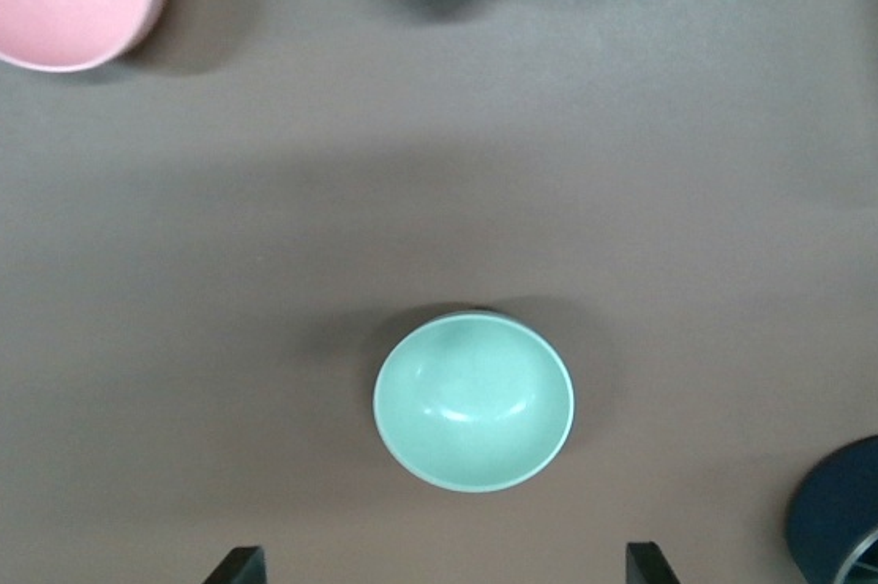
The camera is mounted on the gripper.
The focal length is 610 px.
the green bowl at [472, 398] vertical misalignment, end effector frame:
3 centimeters down
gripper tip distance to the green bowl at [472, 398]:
30 centimeters
